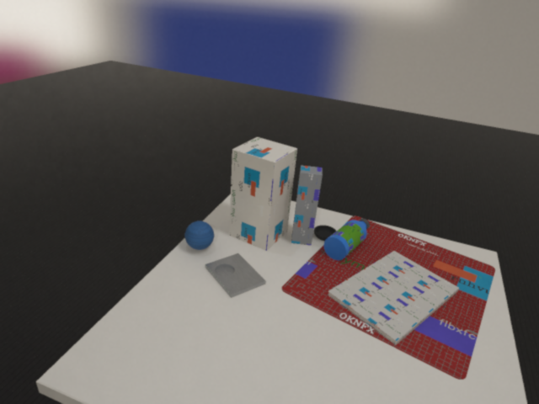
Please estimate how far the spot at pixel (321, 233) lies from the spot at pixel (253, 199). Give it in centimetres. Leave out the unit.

22.5

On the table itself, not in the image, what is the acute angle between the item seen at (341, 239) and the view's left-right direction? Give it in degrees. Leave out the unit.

52

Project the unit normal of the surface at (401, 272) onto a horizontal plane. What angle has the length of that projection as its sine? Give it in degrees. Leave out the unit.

0

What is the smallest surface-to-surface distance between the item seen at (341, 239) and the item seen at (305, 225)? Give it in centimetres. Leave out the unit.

3.8

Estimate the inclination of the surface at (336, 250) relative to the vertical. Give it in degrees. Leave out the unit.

0

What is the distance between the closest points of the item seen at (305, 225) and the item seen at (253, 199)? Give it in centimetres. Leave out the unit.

1.5

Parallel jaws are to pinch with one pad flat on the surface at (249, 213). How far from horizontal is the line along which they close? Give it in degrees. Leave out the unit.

0

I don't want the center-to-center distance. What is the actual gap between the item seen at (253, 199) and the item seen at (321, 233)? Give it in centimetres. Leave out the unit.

6.7

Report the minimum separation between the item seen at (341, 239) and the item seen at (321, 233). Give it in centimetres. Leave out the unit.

0.9

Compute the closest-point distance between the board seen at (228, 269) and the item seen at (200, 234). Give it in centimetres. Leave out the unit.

4.4

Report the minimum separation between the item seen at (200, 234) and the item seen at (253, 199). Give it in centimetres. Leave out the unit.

5.2

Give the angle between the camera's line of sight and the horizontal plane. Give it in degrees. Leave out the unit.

29

